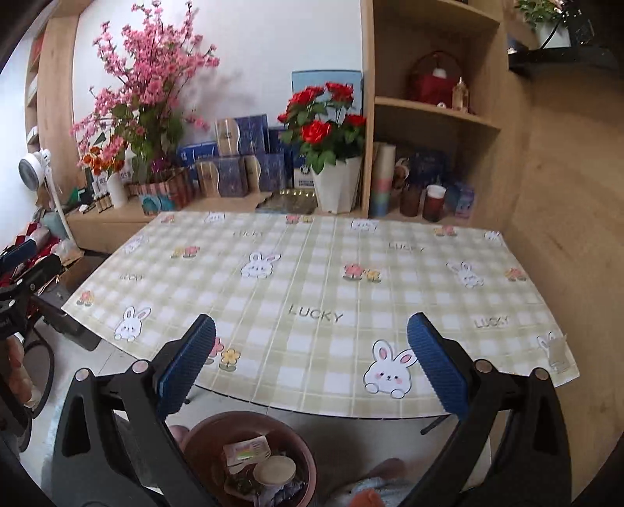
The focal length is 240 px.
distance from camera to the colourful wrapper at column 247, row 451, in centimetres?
About 38 cm.
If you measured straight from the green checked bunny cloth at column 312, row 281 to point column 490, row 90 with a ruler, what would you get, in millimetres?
About 826 mm.
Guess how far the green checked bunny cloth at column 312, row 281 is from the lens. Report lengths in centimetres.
About 48 cm.
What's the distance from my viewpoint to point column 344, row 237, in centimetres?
About 62 cm.
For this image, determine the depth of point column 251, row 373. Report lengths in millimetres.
About 309 mm.
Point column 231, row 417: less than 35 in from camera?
Yes.
